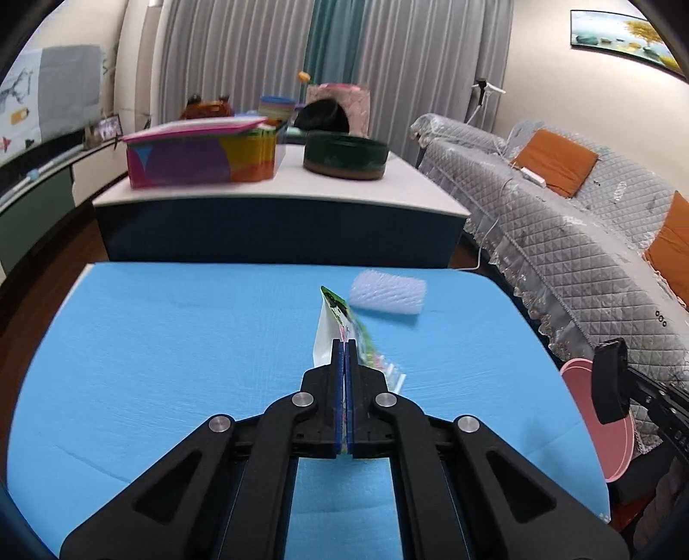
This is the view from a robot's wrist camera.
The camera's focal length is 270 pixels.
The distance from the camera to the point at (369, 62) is 1520 mm.
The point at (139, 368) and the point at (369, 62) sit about 2243 mm from each other.
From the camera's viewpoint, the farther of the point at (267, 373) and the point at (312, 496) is the point at (267, 373).
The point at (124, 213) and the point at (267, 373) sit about 313 mm from each other.
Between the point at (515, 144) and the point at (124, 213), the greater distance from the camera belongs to the point at (515, 144).
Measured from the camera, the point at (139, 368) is 195 mm away.
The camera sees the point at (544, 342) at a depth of 711 mm.
